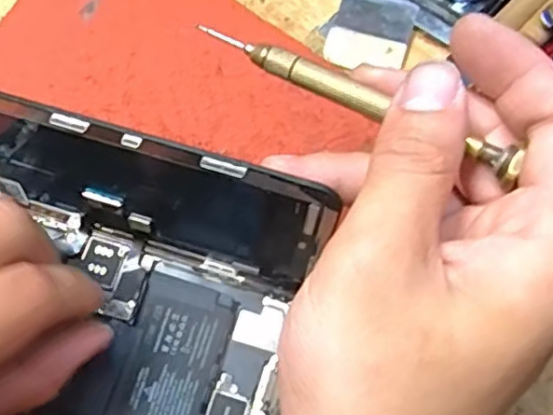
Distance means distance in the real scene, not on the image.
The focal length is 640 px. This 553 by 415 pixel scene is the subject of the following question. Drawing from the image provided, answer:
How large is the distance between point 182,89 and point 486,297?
178 millimetres

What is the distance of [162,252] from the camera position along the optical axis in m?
0.259

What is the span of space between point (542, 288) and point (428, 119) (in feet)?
0.175

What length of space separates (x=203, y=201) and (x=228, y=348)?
0.066 meters

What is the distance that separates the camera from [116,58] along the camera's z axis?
290 mm

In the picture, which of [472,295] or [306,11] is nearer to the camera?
[472,295]

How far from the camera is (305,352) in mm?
163

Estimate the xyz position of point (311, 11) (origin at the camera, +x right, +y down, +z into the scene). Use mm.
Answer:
(16, -93, 304)

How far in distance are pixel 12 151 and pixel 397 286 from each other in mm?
203

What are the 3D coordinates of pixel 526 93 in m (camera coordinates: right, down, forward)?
(0.070, -0.032, 0.182)

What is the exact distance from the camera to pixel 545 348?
15.7cm

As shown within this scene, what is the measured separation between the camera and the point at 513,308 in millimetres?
154

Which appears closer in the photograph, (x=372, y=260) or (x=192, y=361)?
(x=372, y=260)

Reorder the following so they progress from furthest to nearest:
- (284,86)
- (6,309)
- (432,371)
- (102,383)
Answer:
(284,86) → (102,383) → (6,309) → (432,371)

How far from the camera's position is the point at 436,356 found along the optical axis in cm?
15.2

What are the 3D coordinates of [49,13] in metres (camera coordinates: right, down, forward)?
(-0.104, -0.089, 0.290)

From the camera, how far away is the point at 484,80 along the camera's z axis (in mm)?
189

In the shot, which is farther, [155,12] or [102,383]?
[155,12]

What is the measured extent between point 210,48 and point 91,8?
5.8 cm

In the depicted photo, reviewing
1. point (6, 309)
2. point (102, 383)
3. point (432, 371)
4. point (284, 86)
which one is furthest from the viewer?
point (284, 86)

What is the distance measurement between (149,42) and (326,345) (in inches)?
7.36

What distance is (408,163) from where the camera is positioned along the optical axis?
17.0 centimetres

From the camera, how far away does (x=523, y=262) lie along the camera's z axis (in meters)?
0.158
